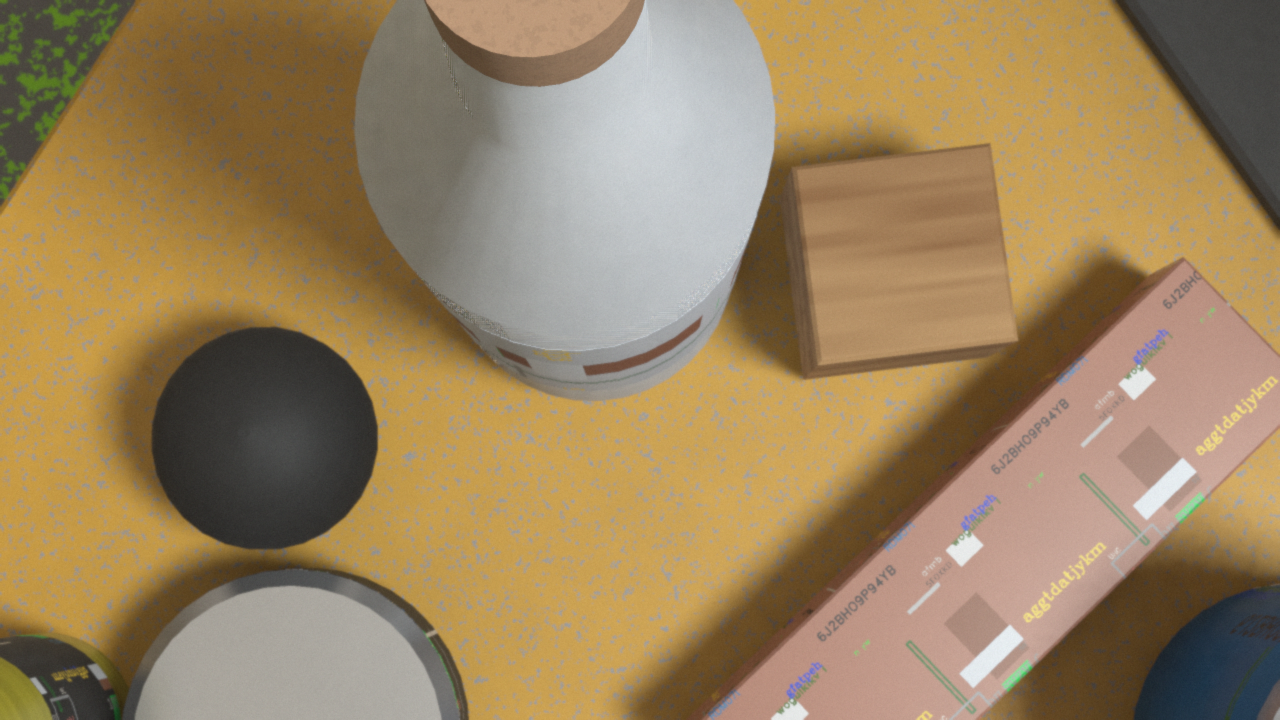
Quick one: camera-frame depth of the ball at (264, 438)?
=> 50 cm
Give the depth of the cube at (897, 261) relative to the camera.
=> 51 cm
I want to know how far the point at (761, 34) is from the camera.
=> 57 cm
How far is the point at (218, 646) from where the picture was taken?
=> 52 cm
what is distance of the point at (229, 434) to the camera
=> 50 cm
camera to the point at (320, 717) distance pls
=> 52 cm
